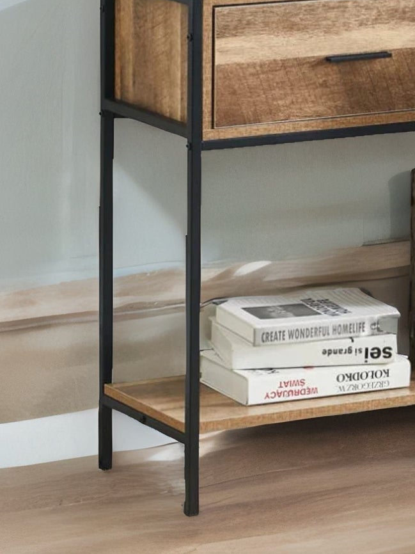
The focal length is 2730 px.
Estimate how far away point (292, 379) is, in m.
4.428
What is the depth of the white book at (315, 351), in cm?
443.8
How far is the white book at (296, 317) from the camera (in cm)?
451.7
